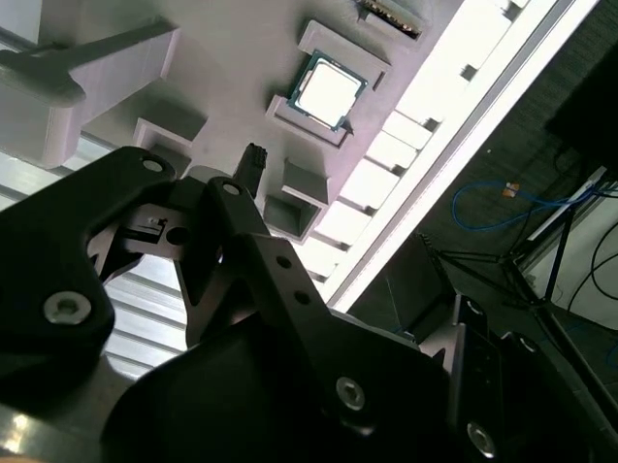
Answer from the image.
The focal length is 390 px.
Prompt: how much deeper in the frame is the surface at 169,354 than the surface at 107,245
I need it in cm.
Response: About 31.6 centimetres

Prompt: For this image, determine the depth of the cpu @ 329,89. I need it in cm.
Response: About 23.6 centimetres

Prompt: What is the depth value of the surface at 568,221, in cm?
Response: About 109.8 centimetres

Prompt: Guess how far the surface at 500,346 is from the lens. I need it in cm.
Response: About 11.2 centimetres

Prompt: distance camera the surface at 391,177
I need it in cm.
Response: About 29.3 centimetres

